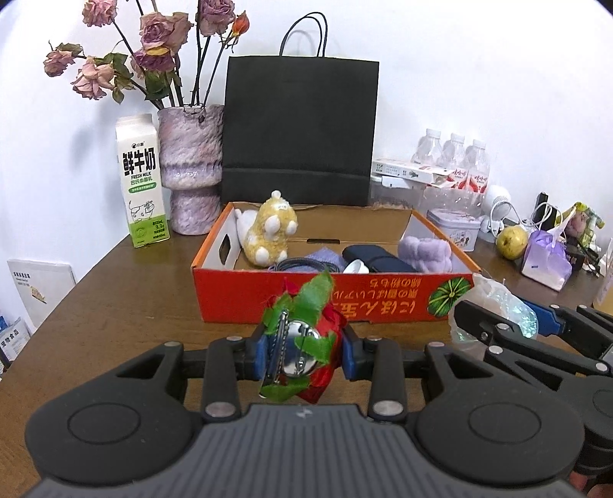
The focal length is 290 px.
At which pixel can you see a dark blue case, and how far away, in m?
(377,259), 0.375 m

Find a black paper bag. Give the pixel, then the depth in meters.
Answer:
[301,130], 0.436 meters

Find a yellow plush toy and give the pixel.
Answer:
(270, 230)

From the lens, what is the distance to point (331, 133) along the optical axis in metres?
0.435

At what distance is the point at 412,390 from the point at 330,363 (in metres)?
0.160

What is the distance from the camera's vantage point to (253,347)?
101 mm

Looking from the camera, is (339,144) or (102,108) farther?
(102,108)

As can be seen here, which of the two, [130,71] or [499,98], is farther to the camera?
[499,98]

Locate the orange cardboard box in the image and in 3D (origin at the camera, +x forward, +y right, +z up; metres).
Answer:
[345, 295], at (0.291, 0.041, -0.041)

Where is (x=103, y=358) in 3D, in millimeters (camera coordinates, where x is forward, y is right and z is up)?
(233, -213, -108)

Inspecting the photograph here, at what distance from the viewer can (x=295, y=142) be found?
44.5 centimetres

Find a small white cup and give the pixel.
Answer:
[356, 266]

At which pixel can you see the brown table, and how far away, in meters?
(115,291), 0.337 meters

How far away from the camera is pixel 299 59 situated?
385 mm

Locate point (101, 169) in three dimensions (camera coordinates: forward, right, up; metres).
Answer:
(0.545, -0.498, 0.211)

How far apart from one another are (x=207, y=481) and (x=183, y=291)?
34.8 centimetres

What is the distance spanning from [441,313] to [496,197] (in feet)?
1.324

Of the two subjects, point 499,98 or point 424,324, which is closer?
point 424,324

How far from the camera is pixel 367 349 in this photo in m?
0.102

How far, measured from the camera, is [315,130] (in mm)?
435

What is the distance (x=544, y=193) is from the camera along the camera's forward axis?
0.584m

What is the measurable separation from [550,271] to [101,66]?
83.9 cm

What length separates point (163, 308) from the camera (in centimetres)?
31.9
